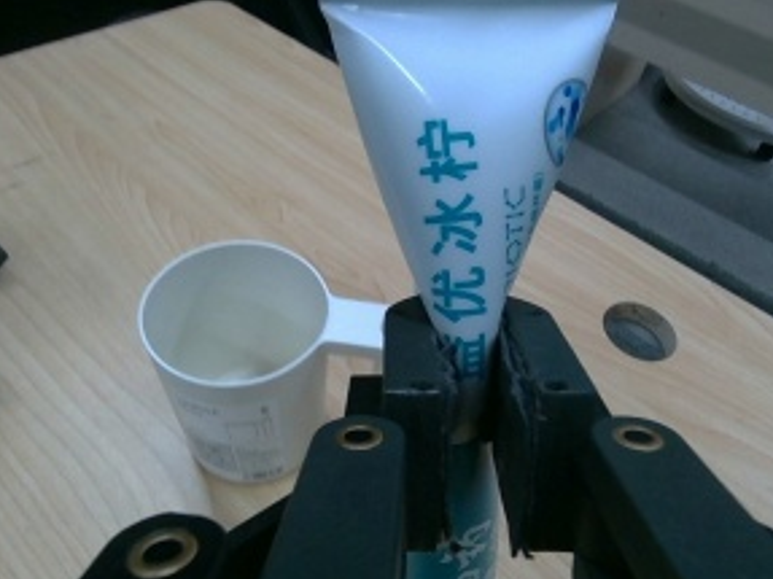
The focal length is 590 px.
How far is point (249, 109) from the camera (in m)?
0.496
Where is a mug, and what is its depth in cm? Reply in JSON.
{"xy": [230, 346], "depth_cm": 29.8}
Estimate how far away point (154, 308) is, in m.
0.238
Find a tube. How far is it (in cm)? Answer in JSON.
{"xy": [475, 146], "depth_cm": 7.5}
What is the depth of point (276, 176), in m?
0.442
